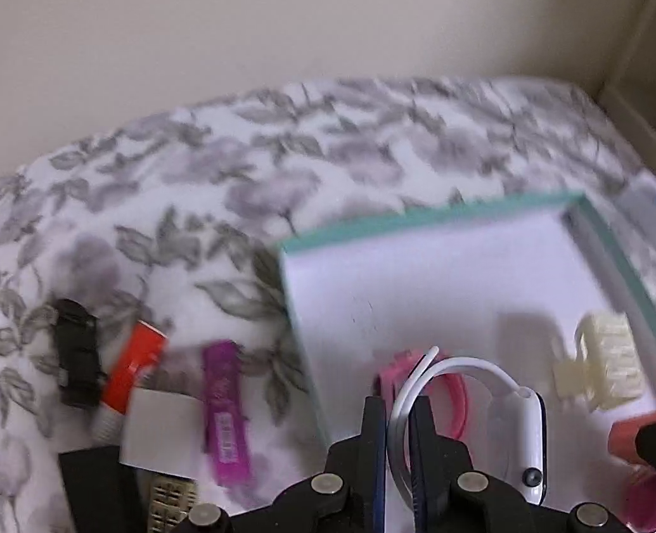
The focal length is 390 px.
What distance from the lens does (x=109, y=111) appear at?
0.341 m

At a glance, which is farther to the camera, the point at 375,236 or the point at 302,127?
the point at 302,127

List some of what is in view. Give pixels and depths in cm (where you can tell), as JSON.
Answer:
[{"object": "white smartwatch", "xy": [520, 431]}, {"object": "purple stick", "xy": [224, 412], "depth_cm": 19.0}, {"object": "black clip", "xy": [75, 350], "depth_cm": 19.7}, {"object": "white card", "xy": [161, 431], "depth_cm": 17.0}, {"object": "black block", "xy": [97, 494], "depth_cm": 14.8}, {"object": "orange tube", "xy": [134, 372], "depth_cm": 19.1}]

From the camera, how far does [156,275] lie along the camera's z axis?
247 millimetres

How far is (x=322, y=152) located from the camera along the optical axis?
0.307 metres

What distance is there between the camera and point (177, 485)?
0.538 ft

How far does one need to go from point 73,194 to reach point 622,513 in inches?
19.13

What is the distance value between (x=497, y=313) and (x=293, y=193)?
0.538 feet

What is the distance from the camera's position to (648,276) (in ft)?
0.791

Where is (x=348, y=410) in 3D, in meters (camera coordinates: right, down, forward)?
(0.009, 0.076, 0.195)

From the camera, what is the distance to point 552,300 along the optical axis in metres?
0.228

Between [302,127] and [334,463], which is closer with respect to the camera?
[334,463]

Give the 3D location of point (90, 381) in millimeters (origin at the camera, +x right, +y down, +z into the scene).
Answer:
(-144, 62, 193)

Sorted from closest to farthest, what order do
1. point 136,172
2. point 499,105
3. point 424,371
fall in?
point 424,371
point 136,172
point 499,105

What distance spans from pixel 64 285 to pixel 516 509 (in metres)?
0.303

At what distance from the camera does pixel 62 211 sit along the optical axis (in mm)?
290

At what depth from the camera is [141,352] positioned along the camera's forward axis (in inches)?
7.72

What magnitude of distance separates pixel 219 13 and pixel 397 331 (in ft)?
1.072
